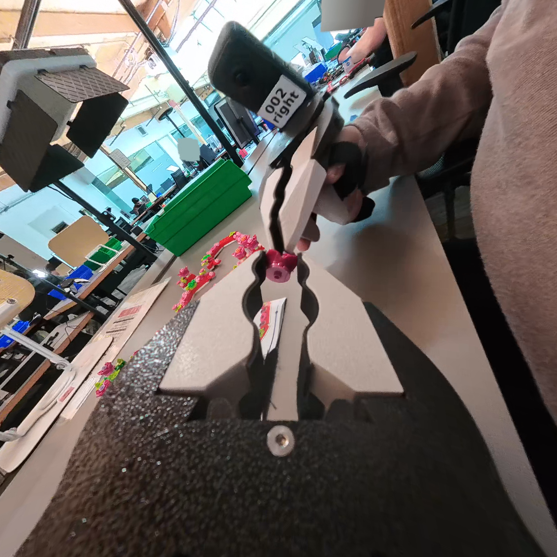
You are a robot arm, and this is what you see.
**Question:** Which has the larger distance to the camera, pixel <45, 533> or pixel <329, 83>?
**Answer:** pixel <329, 83>

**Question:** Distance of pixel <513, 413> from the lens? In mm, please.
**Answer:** 107 mm

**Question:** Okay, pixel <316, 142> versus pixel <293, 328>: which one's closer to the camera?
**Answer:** pixel <316, 142>

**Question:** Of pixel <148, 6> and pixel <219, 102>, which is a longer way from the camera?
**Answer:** pixel <148, 6>

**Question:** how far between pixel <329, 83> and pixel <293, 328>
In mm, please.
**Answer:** 1636 mm

